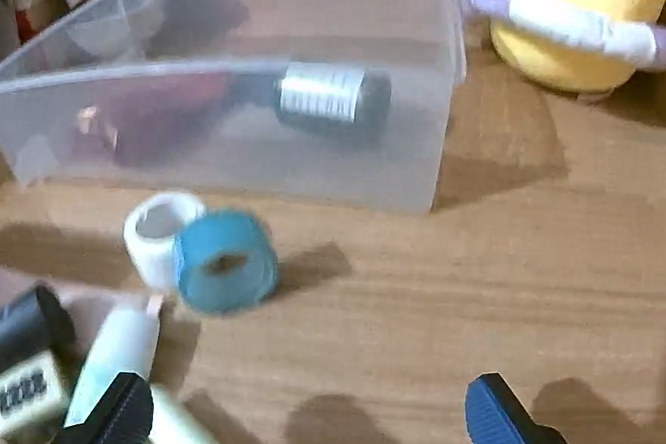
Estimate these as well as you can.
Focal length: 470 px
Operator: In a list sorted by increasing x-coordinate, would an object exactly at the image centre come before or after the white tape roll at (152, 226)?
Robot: after
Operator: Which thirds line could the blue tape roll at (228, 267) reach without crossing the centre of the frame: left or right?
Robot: left
